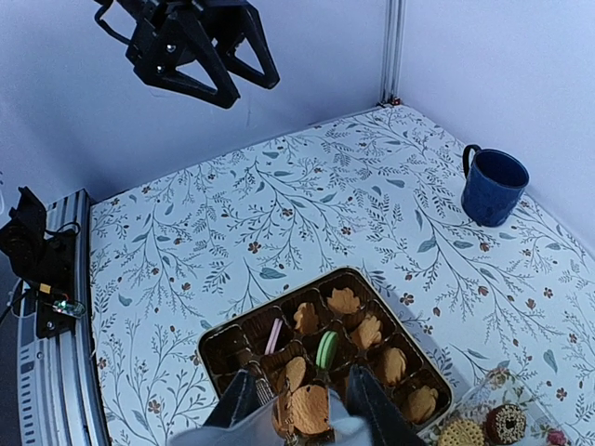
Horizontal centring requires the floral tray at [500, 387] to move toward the left.
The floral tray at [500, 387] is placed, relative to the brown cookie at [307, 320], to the right in this shot.
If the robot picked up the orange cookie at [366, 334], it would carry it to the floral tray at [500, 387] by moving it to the right in the frame.
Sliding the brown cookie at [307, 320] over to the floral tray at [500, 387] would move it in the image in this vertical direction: down.
